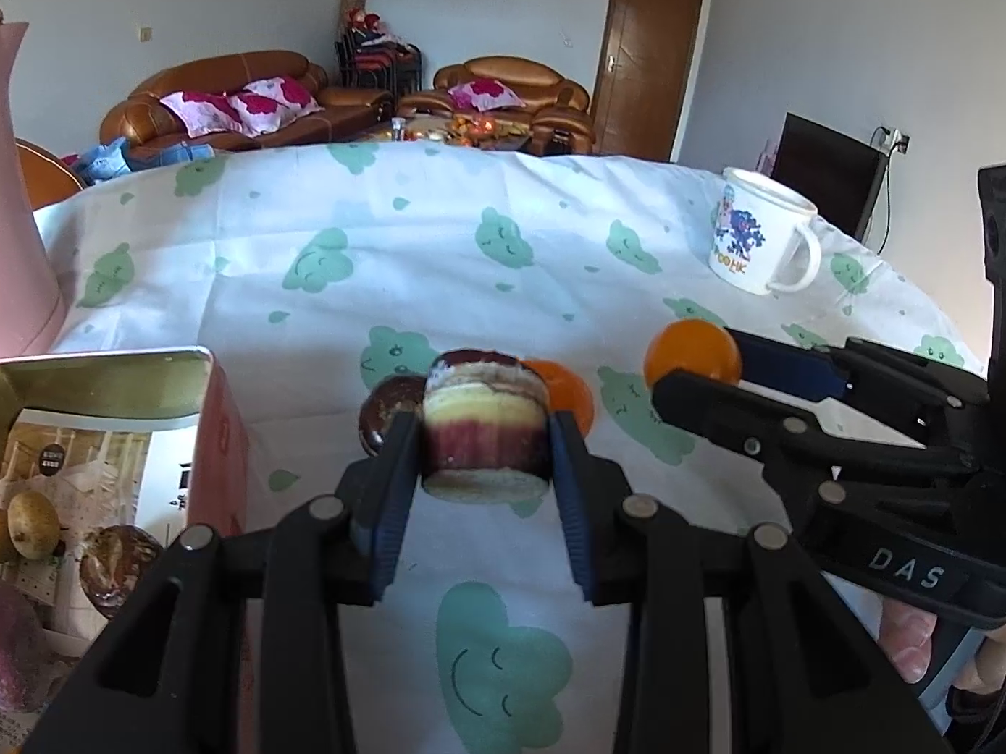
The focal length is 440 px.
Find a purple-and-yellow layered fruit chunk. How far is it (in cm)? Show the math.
Position in the image: (486, 406)
Edges: (424, 426), (546, 426)
Size in pixels = 546 − 424 = 122 px
True size ≈ 3.2 cm
Distance from the camera = focal length × true size ÷ size in pixels = 440 × 3.2 ÷ 122 = 11.5 cm
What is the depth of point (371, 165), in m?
0.342
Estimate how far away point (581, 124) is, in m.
3.172
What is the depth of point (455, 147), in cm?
37.4
